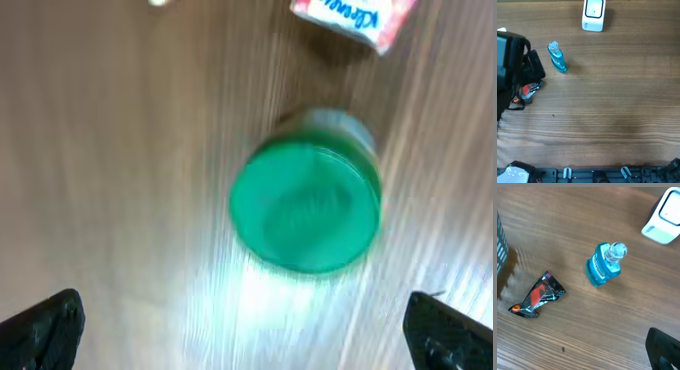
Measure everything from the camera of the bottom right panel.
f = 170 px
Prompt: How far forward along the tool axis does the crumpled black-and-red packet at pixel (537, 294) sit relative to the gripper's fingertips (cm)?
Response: 28.0 cm

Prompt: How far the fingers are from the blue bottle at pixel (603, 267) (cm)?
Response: 26.5 cm

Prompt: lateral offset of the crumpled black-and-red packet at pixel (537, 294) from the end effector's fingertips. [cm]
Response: Left: 6.7 cm

